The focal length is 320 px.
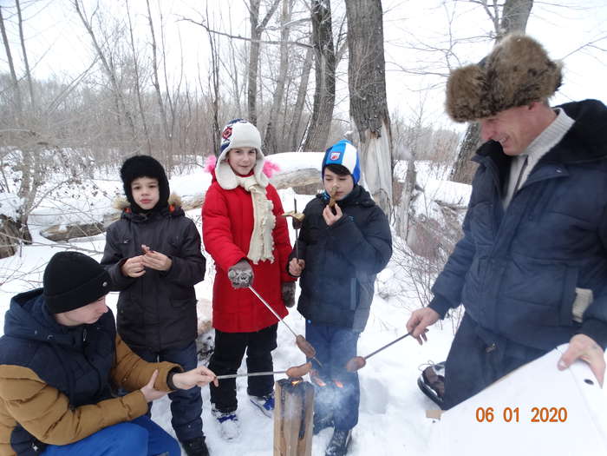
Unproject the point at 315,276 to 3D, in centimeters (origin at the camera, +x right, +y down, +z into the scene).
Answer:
(8, 32, 210)

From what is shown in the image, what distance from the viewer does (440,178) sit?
8.11 m

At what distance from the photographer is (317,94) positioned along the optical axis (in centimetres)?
758

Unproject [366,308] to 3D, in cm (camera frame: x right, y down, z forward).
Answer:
(41, 53, 208)

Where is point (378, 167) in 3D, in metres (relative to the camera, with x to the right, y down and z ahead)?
(1.05, -0.85, 4.46)

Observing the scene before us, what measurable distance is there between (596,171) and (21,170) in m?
6.74

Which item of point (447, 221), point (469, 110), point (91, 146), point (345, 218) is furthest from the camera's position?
point (91, 146)

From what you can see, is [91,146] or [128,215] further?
[91,146]

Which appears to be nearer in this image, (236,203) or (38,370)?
(38,370)

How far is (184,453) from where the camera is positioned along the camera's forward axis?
7.05 ft

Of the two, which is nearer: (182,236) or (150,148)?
(182,236)

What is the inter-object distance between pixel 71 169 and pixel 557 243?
6592 mm

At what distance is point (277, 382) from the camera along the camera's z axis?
4.81 ft

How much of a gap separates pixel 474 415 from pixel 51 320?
190 cm

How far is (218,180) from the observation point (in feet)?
6.72

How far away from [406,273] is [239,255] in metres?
3.36

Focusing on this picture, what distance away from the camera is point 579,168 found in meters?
1.19

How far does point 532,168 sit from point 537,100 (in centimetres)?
26

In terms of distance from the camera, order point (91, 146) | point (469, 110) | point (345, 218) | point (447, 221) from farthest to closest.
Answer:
point (91, 146) → point (447, 221) → point (345, 218) → point (469, 110)

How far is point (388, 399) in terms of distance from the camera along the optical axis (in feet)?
8.63

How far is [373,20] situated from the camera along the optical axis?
170 inches

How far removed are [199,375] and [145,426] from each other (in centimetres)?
60

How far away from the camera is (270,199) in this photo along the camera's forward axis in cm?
229
